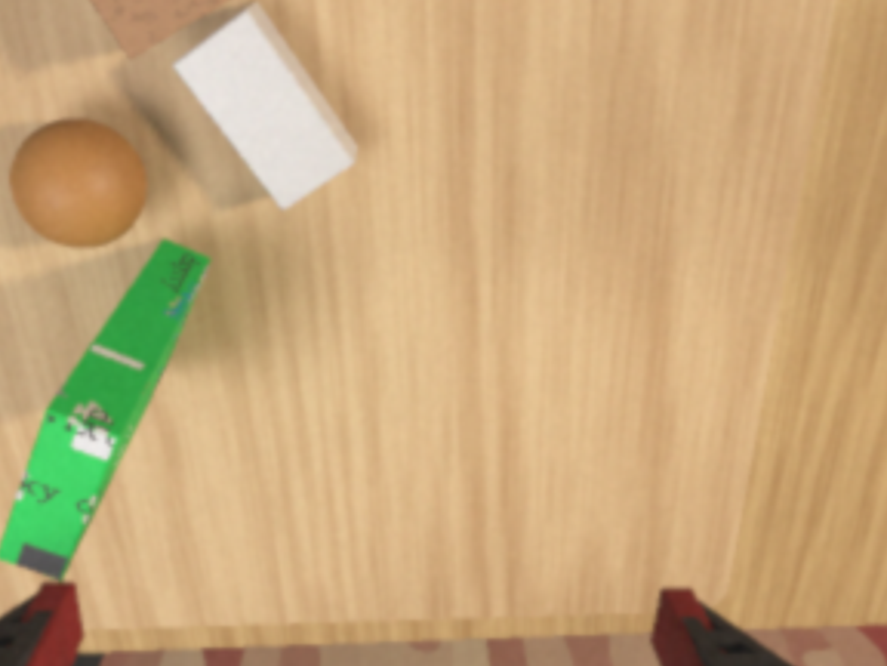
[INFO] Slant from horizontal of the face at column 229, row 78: 0 deg
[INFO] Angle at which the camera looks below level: 62 deg
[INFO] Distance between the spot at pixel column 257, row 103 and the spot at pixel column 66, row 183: 6.4 centimetres
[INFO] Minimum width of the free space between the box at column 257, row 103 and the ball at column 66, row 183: 2.9 centimetres
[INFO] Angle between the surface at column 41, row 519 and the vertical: 90 deg
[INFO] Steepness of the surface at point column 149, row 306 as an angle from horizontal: 90 deg
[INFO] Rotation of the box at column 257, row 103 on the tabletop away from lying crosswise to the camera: 58 deg
